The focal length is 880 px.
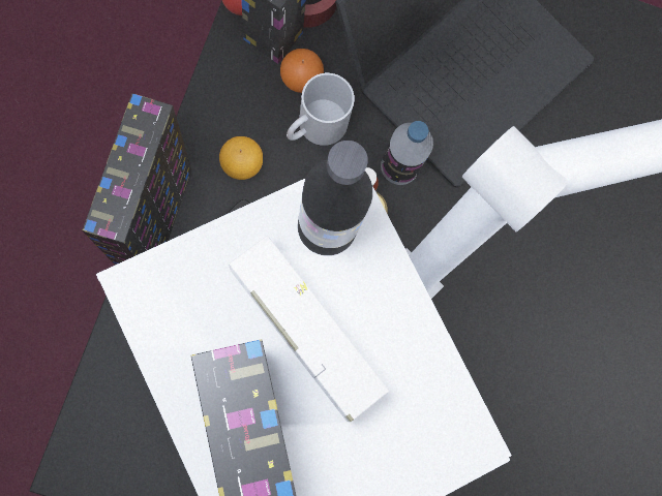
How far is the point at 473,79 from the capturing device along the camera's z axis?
1.509 m

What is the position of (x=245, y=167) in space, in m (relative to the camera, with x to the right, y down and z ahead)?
(-0.136, -0.127, 1.405)

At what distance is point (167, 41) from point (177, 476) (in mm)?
1262

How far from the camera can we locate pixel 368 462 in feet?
2.770

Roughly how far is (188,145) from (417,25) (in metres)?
0.432

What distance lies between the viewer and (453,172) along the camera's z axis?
1.475 meters

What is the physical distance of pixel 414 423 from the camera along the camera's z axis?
2.804 ft

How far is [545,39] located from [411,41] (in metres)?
0.241

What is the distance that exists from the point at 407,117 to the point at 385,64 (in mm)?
96

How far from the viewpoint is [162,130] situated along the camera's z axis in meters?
1.148

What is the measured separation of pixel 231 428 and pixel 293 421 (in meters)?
0.117

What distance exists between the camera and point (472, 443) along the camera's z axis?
855 mm

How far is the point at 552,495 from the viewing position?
1395mm

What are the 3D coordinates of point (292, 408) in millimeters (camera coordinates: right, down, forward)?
(-37, 155, 849)

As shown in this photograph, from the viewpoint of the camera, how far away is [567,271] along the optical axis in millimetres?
1468

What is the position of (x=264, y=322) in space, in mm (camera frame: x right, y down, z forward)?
(-65, 73, 863)

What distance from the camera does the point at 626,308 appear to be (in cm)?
146.3

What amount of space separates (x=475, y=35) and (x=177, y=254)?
2.806 feet
